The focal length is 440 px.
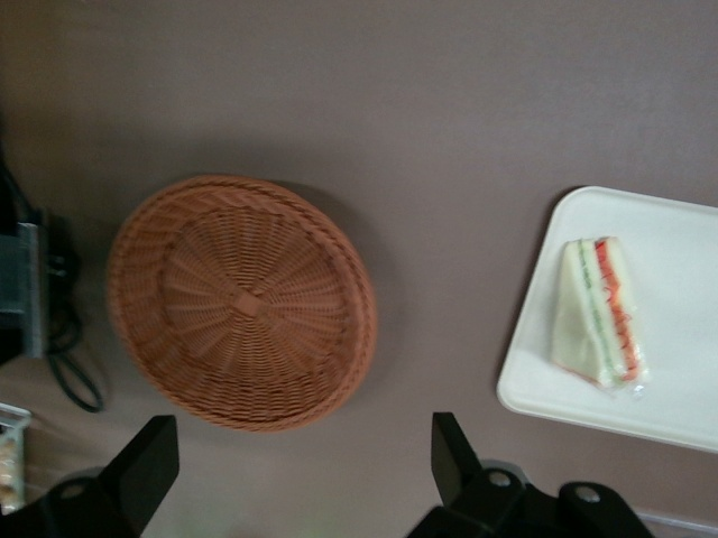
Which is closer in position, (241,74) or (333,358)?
(241,74)

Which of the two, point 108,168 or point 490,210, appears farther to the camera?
point 108,168

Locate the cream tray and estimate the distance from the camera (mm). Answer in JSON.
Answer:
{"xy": [673, 393], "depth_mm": 491}

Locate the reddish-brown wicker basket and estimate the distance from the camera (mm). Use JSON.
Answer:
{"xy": [241, 303], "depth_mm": 495}

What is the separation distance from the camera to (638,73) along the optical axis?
0.391 meters

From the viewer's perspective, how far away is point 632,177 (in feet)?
1.381

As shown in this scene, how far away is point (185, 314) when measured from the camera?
51.2 cm

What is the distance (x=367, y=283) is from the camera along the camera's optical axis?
42.8 centimetres

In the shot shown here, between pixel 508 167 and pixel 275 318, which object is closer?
pixel 508 167

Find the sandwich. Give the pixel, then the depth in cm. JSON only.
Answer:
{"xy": [599, 315], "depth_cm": 46.0}

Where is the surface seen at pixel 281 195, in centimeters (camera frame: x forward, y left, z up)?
(40.8, 7.6, 7.4)

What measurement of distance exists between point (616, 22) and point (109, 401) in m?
0.722

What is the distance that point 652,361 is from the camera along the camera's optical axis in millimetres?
481

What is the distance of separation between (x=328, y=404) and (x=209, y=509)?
319mm

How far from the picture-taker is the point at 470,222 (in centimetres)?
45.4

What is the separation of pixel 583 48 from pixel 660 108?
91 mm

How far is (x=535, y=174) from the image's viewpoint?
0.430m

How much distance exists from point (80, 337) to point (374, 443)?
0.401 metres

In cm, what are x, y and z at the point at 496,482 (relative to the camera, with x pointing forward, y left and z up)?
(10.3, -3.2, -4.9)

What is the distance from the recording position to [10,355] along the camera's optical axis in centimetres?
51.0
